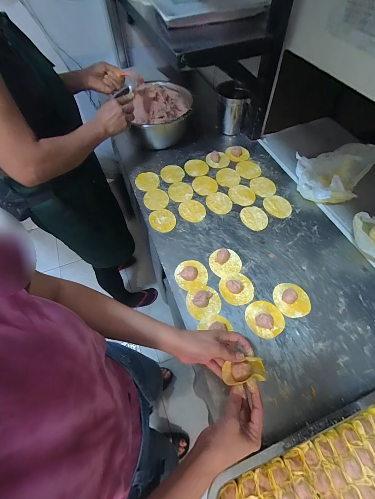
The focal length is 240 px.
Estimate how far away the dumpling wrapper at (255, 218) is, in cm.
67.3
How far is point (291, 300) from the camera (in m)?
0.525
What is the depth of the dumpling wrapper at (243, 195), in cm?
72.3
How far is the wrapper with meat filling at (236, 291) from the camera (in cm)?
55.3
